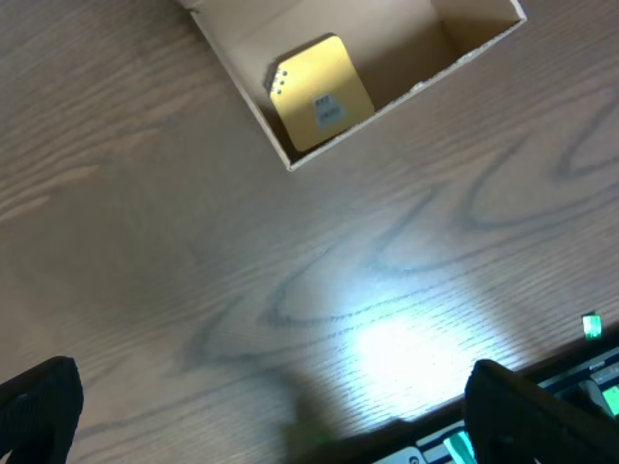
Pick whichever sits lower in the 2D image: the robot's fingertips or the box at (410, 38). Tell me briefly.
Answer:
In the 2D image, the robot's fingertips appear lower than the box at (410, 38).
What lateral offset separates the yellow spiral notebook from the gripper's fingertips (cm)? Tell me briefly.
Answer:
Roughly 5 cm to the right.
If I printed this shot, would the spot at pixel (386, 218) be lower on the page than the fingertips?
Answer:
No.
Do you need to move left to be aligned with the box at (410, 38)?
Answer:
No.
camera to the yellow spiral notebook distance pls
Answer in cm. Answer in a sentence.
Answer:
The yellow spiral notebook sits about 38 cm away.
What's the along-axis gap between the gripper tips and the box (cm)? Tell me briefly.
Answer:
35 cm in the pointing direction.
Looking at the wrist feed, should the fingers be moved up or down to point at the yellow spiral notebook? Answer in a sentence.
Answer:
It has to go up to point at the yellow spiral notebook.
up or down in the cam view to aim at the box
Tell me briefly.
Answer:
Up in the wrist-cam view.
